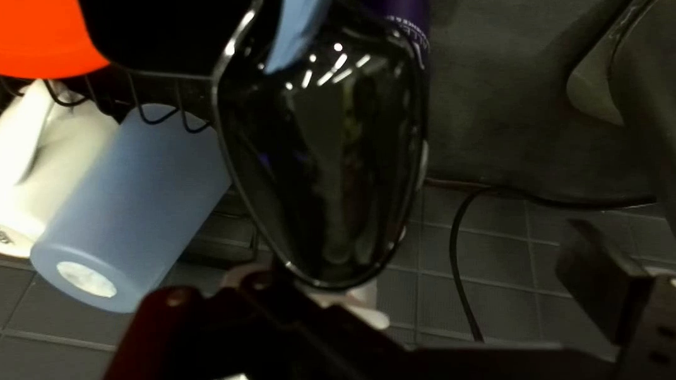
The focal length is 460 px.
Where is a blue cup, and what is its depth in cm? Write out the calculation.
Position in the image: (136, 209)
Endpoints: (72, 296), (191, 133)
Size in the image = sqrt((191 - 72)^2 + (296 - 133)^2) = 202 px
Real size: about 12.4 cm
Depth = focal length * real size / size in the image = 460 * 12.4 / 202 = 28.2 cm
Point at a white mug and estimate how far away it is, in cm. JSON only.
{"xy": [37, 151], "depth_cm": 28.6}
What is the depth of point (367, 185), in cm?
10.9
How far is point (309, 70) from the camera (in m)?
0.103
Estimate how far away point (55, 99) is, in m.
0.277
